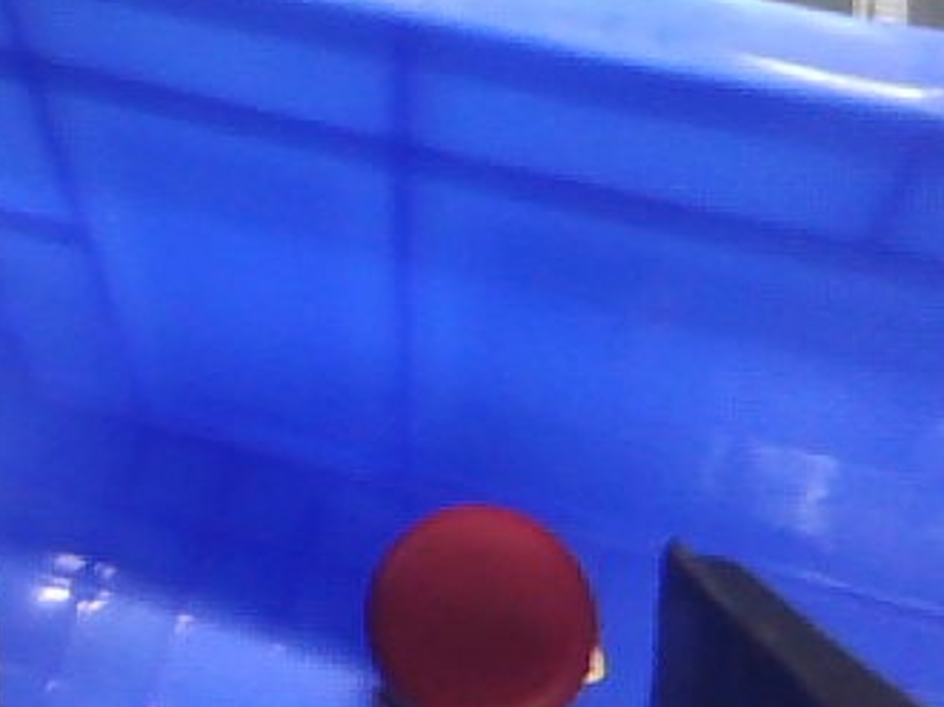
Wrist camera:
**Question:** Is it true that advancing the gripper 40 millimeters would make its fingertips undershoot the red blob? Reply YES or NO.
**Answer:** YES

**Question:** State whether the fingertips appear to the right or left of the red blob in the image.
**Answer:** Left

